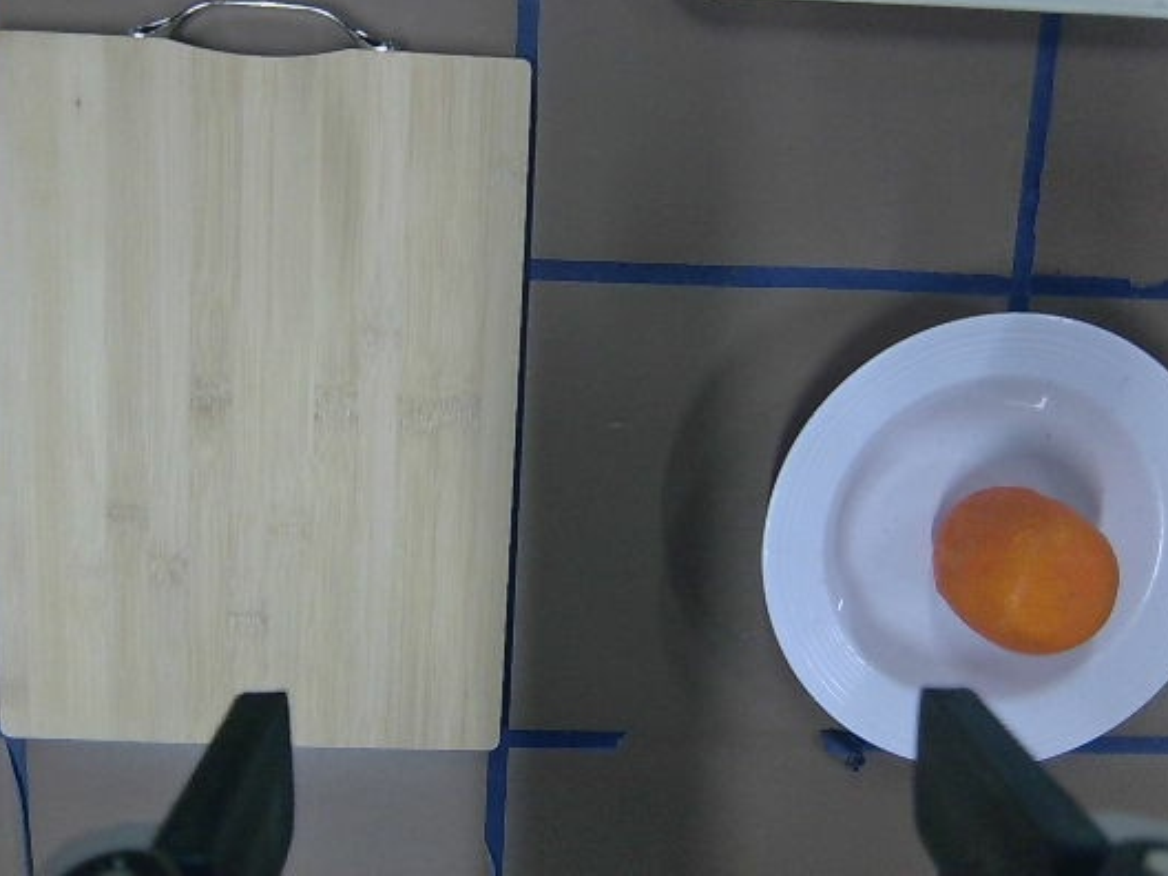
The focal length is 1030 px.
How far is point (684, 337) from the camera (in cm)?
49.1
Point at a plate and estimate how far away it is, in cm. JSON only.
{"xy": [1051, 405], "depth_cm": 48.3}
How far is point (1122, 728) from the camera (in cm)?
53.5
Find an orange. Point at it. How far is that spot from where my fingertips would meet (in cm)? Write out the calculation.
Where the fingertips would meet: pixel (594, 717), depth ≈ 16.0 cm
Orange: pixel (1027, 571), depth ≈ 43.9 cm
Ahead = object depth - fingertip depth = 43.9 - 16.0 = 27.9 cm
Right of the fingertips ≈ 20.7 cm
Down from the fingertips ≈ 3.8 cm
Distance = sqrt(ahead^2 + right^2 + down^2) = sqrt(27.9^2 + 20.7^2 + 3.8^2) = 34.9 cm
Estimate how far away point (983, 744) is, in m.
0.127
